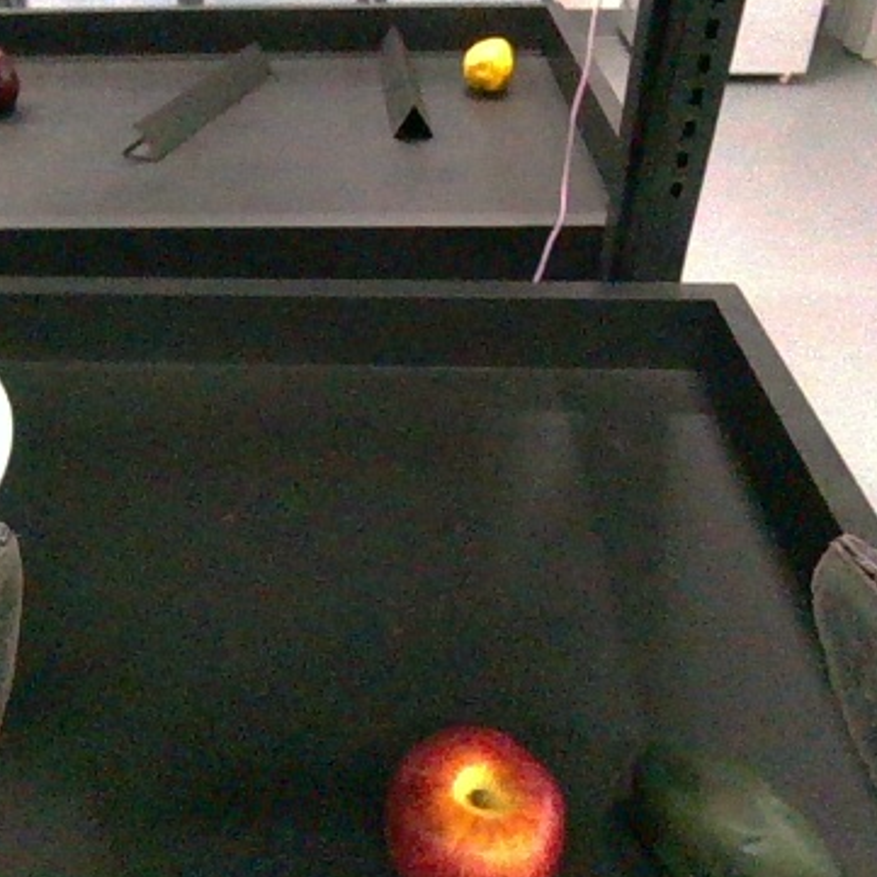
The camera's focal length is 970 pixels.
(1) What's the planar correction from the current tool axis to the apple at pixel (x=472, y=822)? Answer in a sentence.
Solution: Shift 5.1 centimetres right and 32.4 centimetres down.
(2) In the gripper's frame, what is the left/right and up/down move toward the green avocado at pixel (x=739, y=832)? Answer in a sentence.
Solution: It needs 17.2 centimetres right and 33.4 centimetres down.
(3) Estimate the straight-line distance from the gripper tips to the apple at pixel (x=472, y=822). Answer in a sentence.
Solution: The gap is 37.7 centimetres.
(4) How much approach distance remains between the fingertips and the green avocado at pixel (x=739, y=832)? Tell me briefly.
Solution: Close to 18.9 centimetres.
